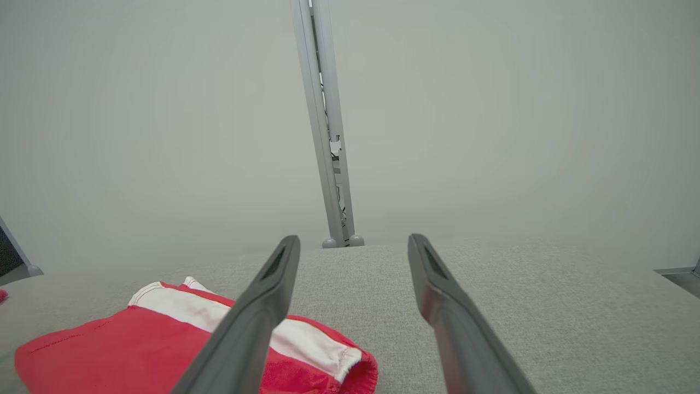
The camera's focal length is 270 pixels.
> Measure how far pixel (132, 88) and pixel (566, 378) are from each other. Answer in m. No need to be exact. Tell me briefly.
Looks like 0.86 m.
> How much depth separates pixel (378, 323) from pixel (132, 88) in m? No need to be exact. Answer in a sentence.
I'd say 0.34 m.
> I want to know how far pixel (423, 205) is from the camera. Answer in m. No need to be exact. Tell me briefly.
Looks like 0.68 m.
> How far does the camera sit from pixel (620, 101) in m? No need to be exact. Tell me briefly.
Estimated at 0.55 m.
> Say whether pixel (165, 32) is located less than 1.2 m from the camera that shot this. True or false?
True
